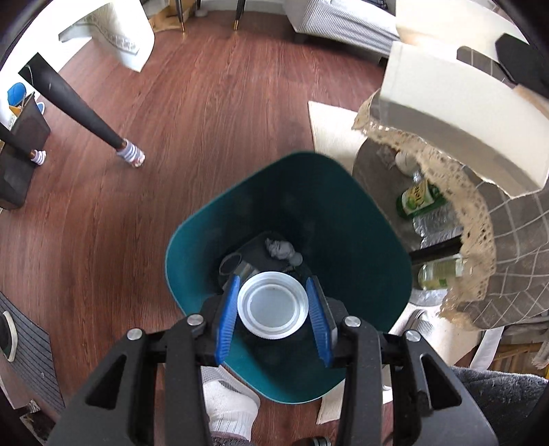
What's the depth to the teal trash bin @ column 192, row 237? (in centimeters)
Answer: 21.1 cm
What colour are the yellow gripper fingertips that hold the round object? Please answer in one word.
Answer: Blue.
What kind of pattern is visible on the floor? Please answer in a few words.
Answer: Reddish-brown wood grain in planks.
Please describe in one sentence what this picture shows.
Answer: A gripper holds a round white lid-like object over an open teal bin on a wooden floor, with furniture legs and a lace-edged table covering nearby.
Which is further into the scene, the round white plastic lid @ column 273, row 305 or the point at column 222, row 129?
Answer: the point at column 222, row 129
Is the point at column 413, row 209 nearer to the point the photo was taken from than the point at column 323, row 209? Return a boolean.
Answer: false
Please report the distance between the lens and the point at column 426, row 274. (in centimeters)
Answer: 36.4 cm
